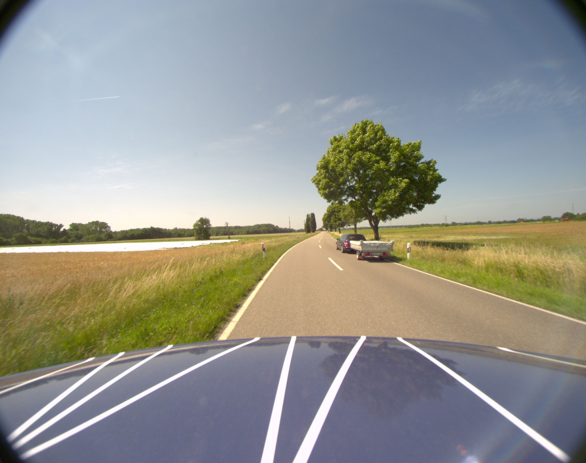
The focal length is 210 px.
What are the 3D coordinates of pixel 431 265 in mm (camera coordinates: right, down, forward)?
(6017, 1390, 8999)

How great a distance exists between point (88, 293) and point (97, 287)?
0.72 meters

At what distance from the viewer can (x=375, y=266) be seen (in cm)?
978

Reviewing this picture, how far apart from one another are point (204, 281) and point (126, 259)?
19.8 metres

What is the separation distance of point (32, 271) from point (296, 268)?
2084 cm

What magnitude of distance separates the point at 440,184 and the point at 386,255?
14155 millimetres

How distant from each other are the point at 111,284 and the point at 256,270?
688cm

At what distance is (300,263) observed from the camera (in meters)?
10.9

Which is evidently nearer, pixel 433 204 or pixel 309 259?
pixel 309 259

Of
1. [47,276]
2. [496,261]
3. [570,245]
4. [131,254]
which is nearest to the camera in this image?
[496,261]

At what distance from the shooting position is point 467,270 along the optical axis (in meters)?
8.19

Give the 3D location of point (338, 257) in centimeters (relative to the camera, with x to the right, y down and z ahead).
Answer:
(288, 152, 1330)

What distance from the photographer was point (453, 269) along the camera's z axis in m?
8.42

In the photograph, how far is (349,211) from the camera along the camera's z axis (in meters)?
43.7

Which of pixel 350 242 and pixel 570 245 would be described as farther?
pixel 570 245

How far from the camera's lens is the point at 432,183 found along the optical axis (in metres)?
17.2

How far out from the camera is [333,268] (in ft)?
30.4

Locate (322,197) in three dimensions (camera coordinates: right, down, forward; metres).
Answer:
(3.21, -4.19, 23.72)

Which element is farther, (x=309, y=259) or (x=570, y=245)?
(x=570, y=245)

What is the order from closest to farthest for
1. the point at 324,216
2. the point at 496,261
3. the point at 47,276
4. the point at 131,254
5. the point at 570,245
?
the point at 496,261, the point at 47,276, the point at 570,245, the point at 131,254, the point at 324,216

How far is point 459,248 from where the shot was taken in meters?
18.3

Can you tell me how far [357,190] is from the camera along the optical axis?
1981 centimetres

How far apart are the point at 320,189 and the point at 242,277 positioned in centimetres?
1476
